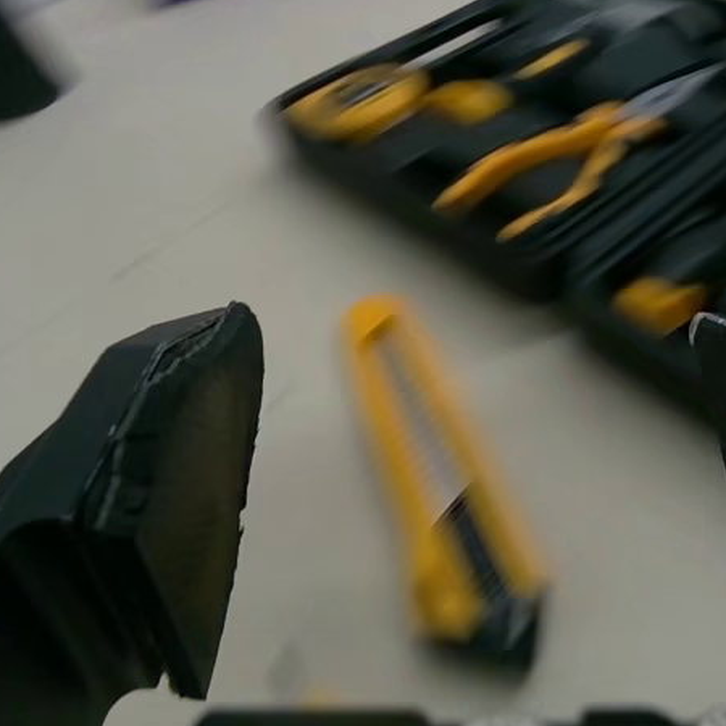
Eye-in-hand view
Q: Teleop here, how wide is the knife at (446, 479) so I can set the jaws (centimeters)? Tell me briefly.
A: Measured across, the knife at (446, 479) comes to 3.6 cm.
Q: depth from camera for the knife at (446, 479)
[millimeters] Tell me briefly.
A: The knife at (446, 479) appears at a camera distance of 201 mm.
